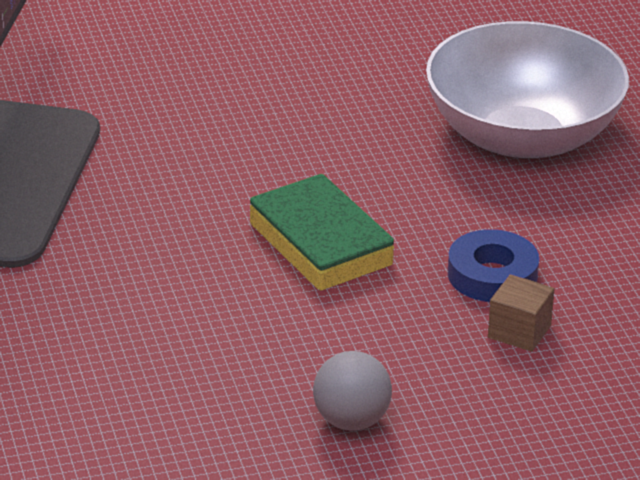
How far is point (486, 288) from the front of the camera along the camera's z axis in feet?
6.409

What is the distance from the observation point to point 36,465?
1.796m

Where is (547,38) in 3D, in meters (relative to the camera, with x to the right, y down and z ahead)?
(0.196, -0.173, 2.188)

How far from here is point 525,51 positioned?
2194 mm

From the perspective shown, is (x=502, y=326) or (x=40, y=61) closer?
(x=502, y=326)

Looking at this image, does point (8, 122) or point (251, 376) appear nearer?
point (251, 376)

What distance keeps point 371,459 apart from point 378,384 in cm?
5.4

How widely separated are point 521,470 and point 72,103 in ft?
1.921

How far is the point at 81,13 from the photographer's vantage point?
229.6 cm

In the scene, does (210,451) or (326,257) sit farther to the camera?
(326,257)

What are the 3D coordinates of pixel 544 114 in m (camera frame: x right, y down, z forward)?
(0.191, -0.107, 2.170)

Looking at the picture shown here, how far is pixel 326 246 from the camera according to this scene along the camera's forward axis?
1.972 meters

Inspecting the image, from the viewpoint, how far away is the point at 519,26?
2.187m

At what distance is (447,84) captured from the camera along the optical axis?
7.083ft

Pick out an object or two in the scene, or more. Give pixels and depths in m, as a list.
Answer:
- sponge (321, 231): 1.988 m
- ball (352, 390): 1.797 m

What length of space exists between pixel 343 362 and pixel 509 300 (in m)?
0.162

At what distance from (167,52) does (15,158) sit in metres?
0.218

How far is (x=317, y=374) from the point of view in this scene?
5.974ft
